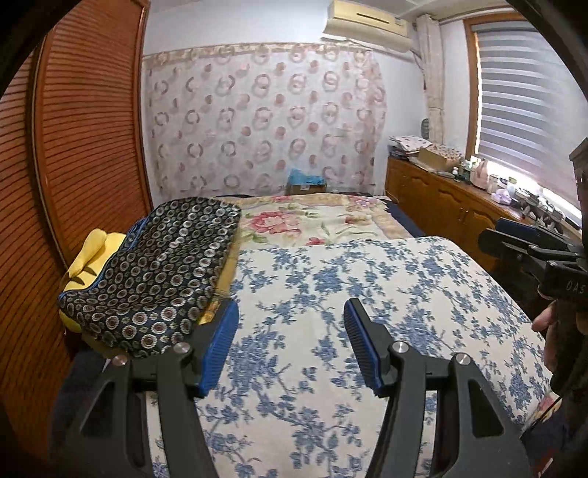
What is the distance between the camera and the dark circle-patterned folded garment at pixel [165, 272] in meters? Number only. Answer: 0.28
What's the 3D distance the dark circle-patterned folded garment at pixel [165, 272] to the bed at pixel [312, 216] in meters? Number only. Answer: 1.02
Along the viewing direction, how far away is the bed at pixel [312, 216] in meters? Number only. Answer: 1.24
So how far is the surface at [310, 342] from the surface at [369, 163] in meters? Number only. Answer: 2.22
